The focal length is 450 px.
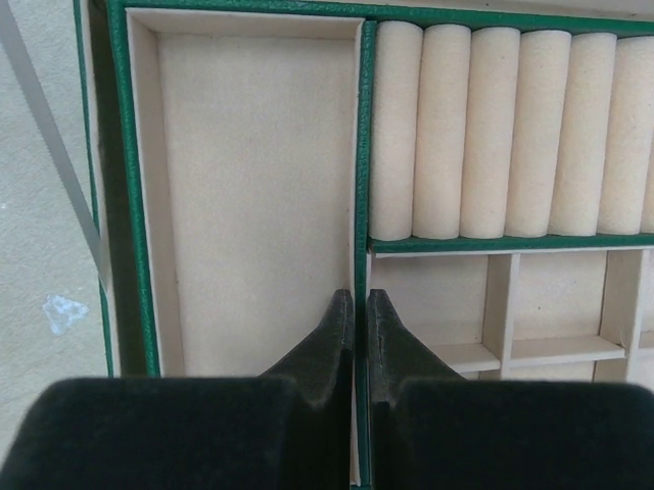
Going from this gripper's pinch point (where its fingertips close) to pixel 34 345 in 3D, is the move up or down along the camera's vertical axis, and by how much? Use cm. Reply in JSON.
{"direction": "down", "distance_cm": 2.6}

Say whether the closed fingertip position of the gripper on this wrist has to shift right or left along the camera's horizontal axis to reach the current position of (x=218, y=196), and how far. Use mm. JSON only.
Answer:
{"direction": "left", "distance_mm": 46}

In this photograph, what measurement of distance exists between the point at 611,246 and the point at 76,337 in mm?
215

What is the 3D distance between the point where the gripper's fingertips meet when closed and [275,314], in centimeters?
3.0

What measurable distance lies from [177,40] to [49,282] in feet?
0.407

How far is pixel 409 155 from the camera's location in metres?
0.130

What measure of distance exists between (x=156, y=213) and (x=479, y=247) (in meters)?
0.097

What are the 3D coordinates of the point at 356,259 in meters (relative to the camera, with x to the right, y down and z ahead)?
(0.009, 0.004, 0.133)

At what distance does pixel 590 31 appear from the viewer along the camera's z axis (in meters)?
0.122

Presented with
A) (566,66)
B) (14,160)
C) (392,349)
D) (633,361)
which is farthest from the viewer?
(14,160)

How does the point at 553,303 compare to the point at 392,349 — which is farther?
the point at 553,303

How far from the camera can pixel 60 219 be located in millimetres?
194

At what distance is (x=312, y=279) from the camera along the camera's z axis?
0.152 meters

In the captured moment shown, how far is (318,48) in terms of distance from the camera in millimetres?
135

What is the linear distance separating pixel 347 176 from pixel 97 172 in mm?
74

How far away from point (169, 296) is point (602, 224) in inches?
5.50

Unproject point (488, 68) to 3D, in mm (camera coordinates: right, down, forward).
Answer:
(47, -51, 125)

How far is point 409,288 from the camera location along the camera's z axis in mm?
151

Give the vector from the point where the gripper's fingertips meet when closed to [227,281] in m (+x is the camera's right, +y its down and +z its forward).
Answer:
(-0.044, -0.006, 0.001)

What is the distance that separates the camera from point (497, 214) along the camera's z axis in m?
0.132

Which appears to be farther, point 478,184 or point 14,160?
point 14,160

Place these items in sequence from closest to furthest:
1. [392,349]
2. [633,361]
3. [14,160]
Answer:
[392,349]
[633,361]
[14,160]

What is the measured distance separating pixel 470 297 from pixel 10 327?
0.625 feet

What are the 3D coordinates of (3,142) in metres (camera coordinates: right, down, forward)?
(-0.128, -0.041, 0.187)

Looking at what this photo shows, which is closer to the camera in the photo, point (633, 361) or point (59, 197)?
point (633, 361)

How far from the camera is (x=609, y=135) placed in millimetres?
130

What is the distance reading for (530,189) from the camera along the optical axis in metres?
0.131
